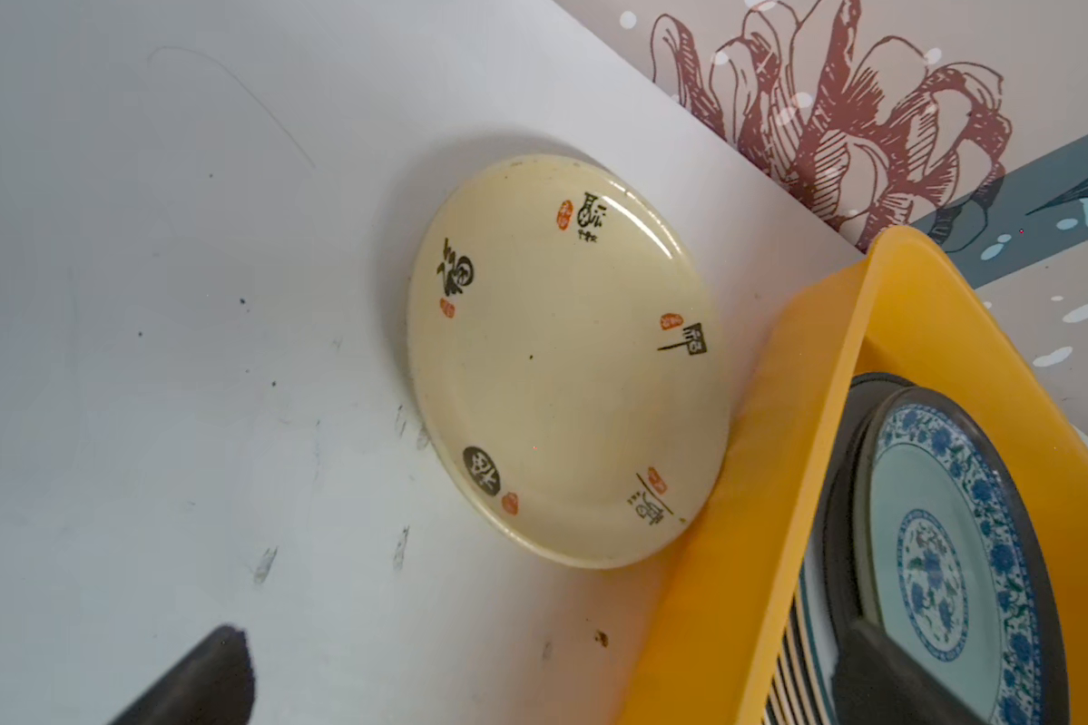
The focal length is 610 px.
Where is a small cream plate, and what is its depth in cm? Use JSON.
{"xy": [559, 367], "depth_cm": 24.5}
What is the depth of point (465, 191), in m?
0.228
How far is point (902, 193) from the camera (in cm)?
38.7
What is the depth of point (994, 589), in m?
0.278
